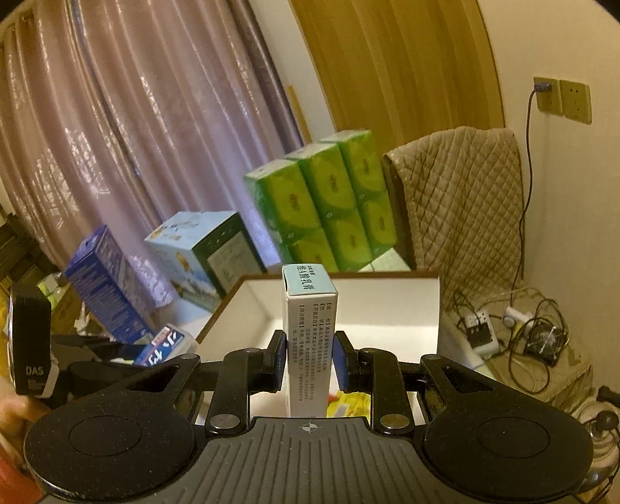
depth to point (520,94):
50.0 cm
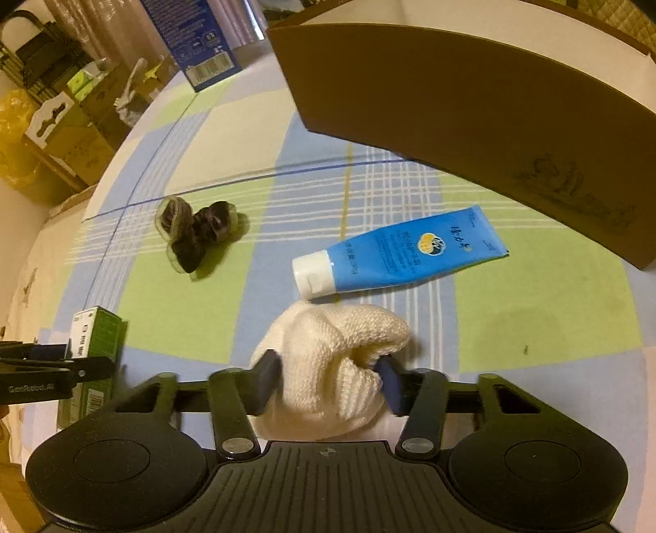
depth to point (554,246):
17.3 cm
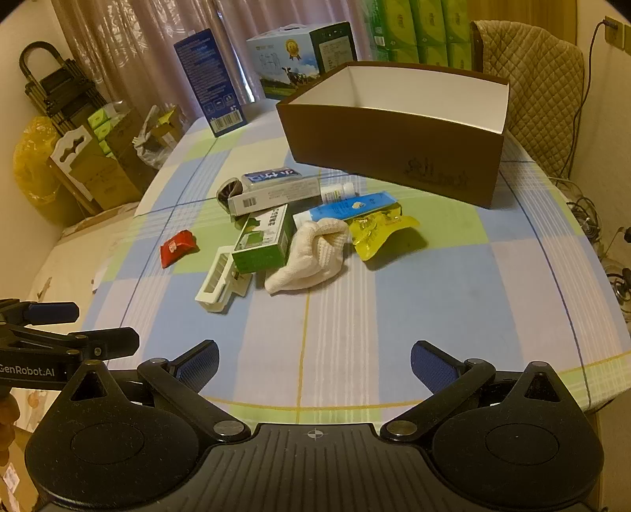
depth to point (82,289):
91.7 cm
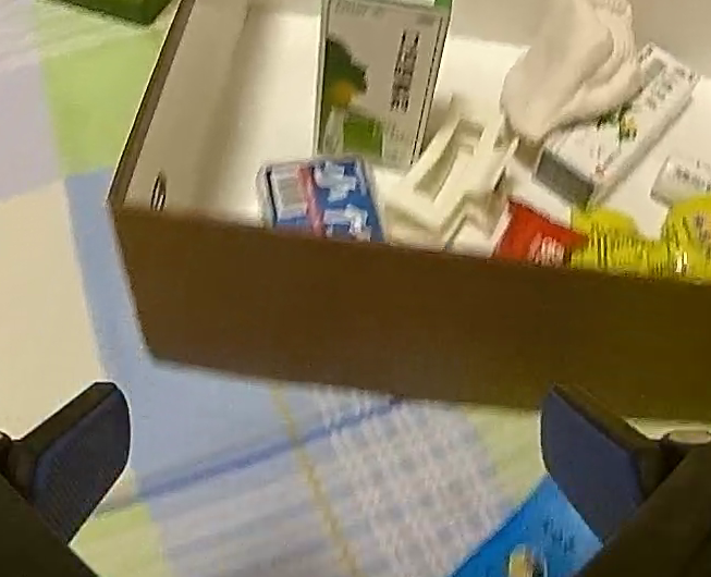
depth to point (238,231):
25.9 cm
